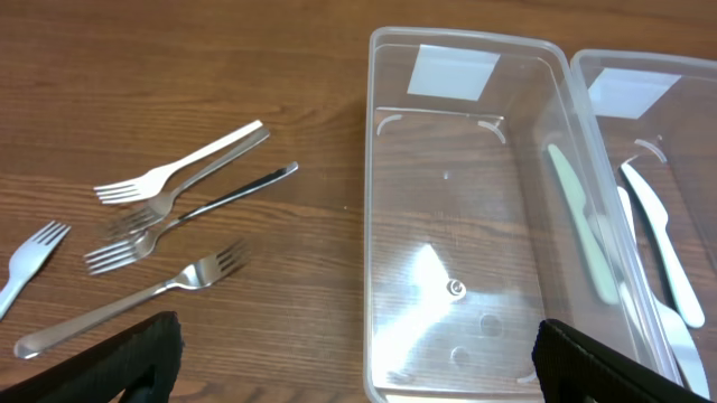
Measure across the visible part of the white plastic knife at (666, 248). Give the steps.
True size ~ 16.4 cm
Endpoints: (636, 170), (698, 327)
Size in pixels = sqrt((698 - 636)**2 + (327 - 170)**2) = 169 px
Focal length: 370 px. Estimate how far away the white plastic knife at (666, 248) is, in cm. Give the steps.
Depth = focal length * true size / size in pixels = 370 * 16.4 / 169 = 35.9 cm
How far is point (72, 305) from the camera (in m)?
0.296
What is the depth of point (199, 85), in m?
0.413
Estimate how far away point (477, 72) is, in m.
0.368
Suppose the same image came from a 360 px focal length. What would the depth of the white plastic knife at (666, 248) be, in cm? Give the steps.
Depth = focal length * true size / size in pixels = 360 * 16.4 / 169 = 34.9 cm
